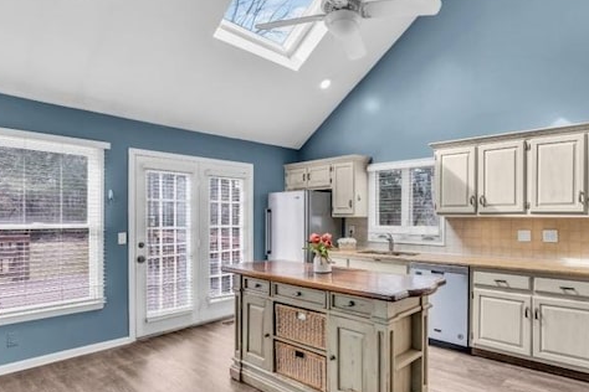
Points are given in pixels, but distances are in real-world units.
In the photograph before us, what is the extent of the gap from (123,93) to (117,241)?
158 cm

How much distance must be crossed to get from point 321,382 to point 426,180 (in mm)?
2973

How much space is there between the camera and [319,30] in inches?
177

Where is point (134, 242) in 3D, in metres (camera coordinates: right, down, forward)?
(-1.79, 0.54, 4.50)

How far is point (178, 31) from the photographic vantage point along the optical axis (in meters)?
3.79

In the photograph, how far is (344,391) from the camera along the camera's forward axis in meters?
2.47

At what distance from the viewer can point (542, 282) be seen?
10.6ft

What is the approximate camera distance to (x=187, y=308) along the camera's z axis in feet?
16.0

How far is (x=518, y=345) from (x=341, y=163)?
119 inches

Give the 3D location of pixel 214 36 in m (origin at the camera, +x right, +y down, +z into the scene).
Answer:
(-0.78, -1.57, 3.98)

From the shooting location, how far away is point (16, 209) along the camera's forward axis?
3.76 metres

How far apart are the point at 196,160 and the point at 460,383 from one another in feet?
12.7

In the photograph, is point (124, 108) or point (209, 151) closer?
point (124, 108)

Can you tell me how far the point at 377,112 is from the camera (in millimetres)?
5248

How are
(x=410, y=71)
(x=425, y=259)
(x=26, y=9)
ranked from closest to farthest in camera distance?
(x=26, y=9), (x=425, y=259), (x=410, y=71)

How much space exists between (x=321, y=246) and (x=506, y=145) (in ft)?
7.31

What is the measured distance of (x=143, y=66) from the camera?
402cm

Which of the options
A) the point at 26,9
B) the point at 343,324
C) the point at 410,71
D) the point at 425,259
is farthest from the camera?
the point at 410,71

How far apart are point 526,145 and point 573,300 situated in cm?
147

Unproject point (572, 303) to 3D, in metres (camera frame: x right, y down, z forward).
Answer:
(2.35, 0.91, 3.06)

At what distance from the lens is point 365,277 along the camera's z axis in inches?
109

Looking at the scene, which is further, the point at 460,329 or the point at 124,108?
the point at 124,108

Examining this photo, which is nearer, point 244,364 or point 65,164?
point 244,364
